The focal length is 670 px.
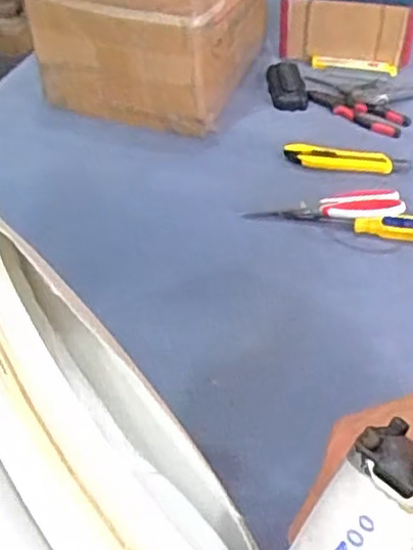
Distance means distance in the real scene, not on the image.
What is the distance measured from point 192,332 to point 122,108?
1.350ft

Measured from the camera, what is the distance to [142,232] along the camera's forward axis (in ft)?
2.572

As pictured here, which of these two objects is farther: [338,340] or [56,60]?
[56,60]

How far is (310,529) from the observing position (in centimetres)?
24.0

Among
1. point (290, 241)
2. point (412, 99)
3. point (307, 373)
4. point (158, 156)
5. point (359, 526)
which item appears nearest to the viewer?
point (359, 526)

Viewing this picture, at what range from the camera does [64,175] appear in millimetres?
863

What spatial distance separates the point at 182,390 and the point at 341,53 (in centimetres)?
69.0

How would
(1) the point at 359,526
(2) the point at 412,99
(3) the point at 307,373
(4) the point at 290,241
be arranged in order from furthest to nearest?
(2) the point at 412,99
(4) the point at 290,241
(3) the point at 307,373
(1) the point at 359,526

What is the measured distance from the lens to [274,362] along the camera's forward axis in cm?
65.6

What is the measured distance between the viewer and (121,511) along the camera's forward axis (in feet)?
1.090

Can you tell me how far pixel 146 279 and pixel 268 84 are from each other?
0.461 m

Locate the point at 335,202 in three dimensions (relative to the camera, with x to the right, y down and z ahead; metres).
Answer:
(0.151, -0.084, 0.781)

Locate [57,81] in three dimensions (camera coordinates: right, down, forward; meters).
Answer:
(-0.199, -0.261, 0.968)

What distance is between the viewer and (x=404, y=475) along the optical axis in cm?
22.2

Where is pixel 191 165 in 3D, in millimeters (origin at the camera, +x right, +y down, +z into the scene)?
(-17, -141, 892)

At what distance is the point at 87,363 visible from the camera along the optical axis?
1.340 feet

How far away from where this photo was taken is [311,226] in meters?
0.792

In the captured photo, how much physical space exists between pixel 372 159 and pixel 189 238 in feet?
0.905

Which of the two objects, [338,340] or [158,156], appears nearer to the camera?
[338,340]

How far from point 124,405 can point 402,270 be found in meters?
0.449

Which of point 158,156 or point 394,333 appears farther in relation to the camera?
point 158,156

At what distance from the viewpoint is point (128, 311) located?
0.682 m

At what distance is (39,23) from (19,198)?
253 millimetres
